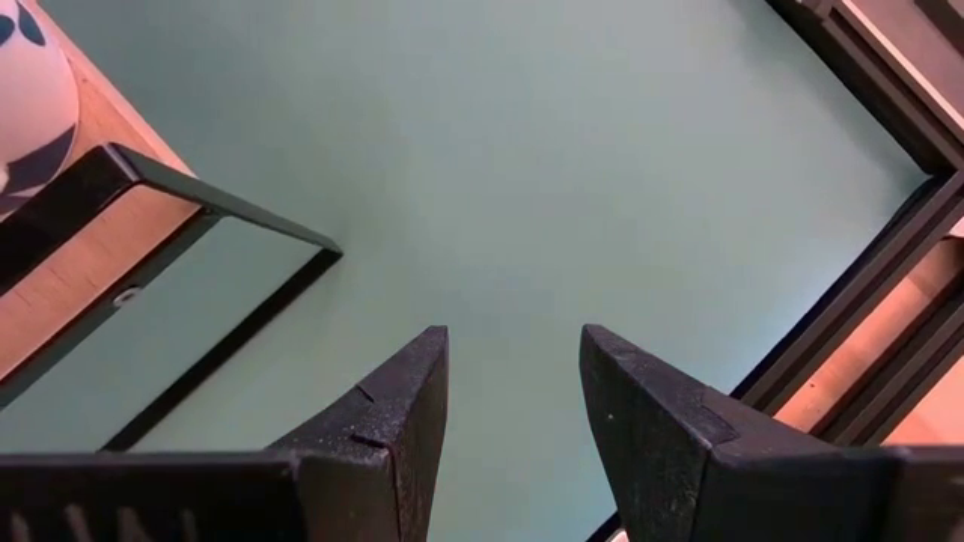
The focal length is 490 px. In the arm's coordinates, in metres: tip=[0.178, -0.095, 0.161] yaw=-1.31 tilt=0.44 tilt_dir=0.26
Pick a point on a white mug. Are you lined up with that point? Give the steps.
White mug: at (38, 88)
Going straight down, the gripper lands at: (498, 328)
Error right in the picture ≈ -0.117 m
Error up in the picture ≈ 0.062 m
Picture right, in the arm's axes = (cos(yaw), sin(yaw)) = (cos(-1.31), sin(-1.31)) = (0.258, -0.966)
Picture up, in the arm's axes = (-sin(yaw), cos(yaw)) = (0.966, 0.258)
Move = error right × picture right + error up × picture up = -0.117 × (0.258, -0.966) + 0.062 × (0.966, 0.258) = (0.030, 0.129) m
New position = tip + move = (0.178, -0.095) + (0.030, 0.129) = (0.208, 0.034) m
Length of the move = √(0.030² + 0.129²) = 0.132 m
Lined up (within 0.02 m)? 0.132 ≥ 0.02, so no
